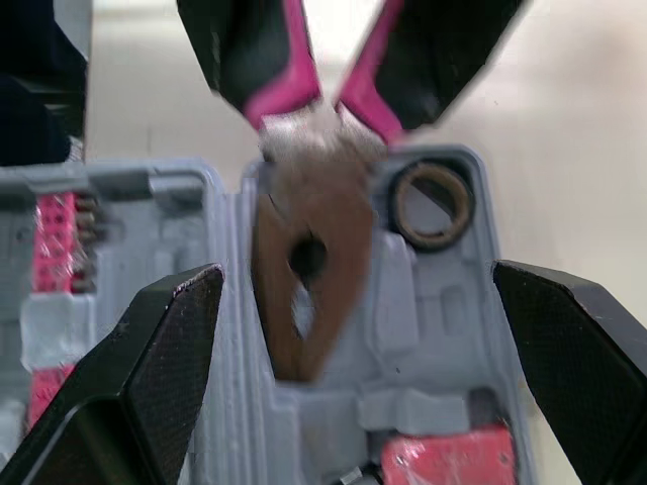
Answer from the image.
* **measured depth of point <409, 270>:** 19.2 cm
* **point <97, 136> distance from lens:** 20.2 cm
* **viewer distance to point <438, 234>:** 19.7 cm
